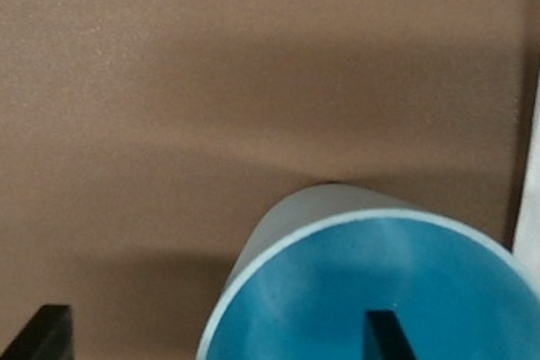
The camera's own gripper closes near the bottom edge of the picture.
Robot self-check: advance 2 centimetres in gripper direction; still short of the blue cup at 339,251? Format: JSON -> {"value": true}
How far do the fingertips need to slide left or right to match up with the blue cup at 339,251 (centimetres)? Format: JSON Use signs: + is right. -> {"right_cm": 3.7}
